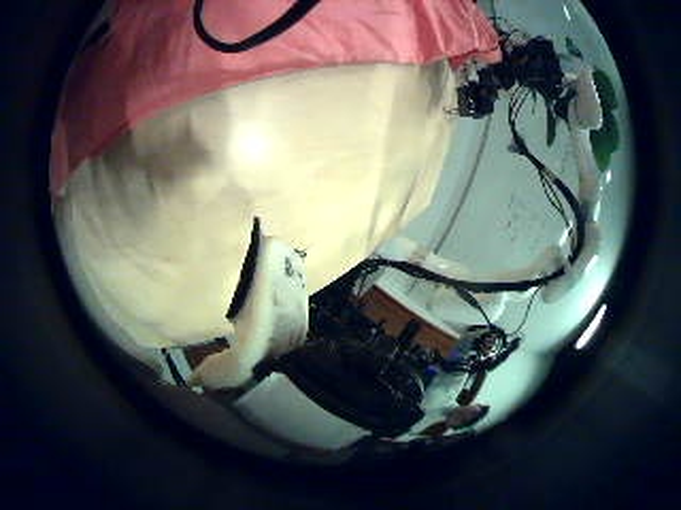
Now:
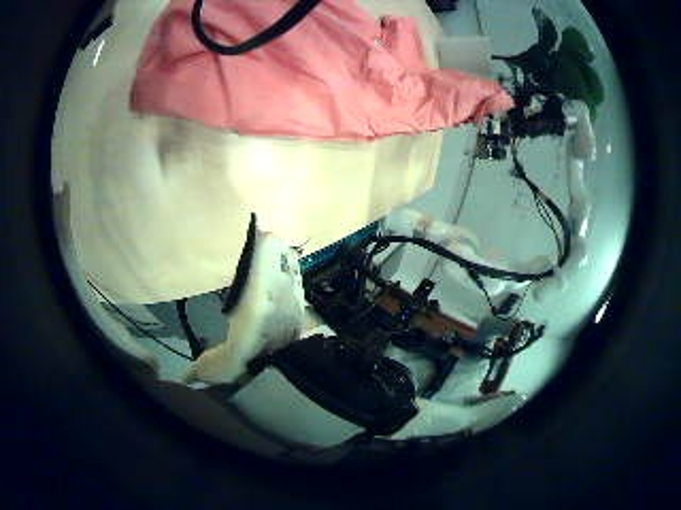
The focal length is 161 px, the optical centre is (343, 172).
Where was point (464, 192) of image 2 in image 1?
[458, 205]
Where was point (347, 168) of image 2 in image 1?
[340, 222]
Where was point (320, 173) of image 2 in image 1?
[304, 237]
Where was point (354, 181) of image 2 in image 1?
[347, 231]
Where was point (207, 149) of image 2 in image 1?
[148, 243]
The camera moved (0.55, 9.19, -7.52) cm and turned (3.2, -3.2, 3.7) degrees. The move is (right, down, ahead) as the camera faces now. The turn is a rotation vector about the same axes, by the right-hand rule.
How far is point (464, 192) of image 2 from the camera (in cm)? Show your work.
Match in image 1: (458, 205)
Lens distortion: too large to triangulate
Estimated depth ~ 100.9 cm
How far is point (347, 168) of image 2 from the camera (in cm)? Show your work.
Match in image 1: (340, 222)
Lens distortion: small
Without the rotation = (340, 222) rotated by (-3.2, 3.2, -3.7) degrees = (353, 232)
Parallax in y = 232 - 168 = 64 px
Pixels from centre = 232 - 172 = 60 px
Depth = (focal length * move down - pixels from centre * move ahead) / parallax = (161 * 9.19 - 60 * (-7.52)) / 64 = (1479.59 - (-451.2)) / 64 = 1930.79 / 64 = 30.2 cm
